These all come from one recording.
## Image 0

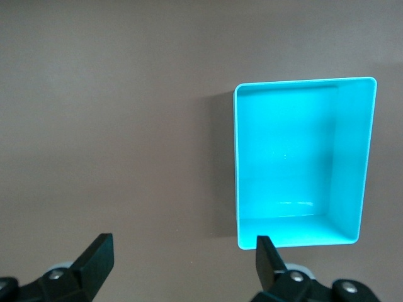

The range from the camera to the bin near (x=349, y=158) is 481 mm.
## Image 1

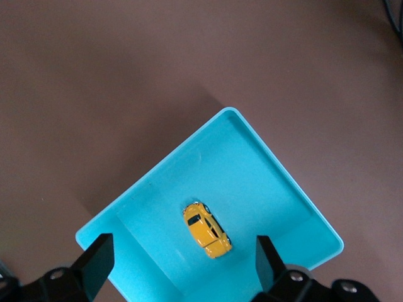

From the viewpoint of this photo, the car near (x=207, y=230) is 409 mm away.
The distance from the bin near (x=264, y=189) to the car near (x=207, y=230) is 119 mm.
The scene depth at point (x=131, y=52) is 417 mm.
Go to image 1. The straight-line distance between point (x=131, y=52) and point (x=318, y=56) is 306 mm.
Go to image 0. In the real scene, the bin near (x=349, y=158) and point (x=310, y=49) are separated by 232 mm, point to point.
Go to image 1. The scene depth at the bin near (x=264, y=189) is 417 mm.
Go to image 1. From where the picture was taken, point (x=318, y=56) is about 370 mm away.
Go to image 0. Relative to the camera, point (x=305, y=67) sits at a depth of 497 mm.
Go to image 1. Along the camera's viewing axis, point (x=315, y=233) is 367 mm out.
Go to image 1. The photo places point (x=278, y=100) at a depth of 391 mm.
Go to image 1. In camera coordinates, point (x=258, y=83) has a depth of 391 mm.
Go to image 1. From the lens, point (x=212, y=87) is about 404 mm away.
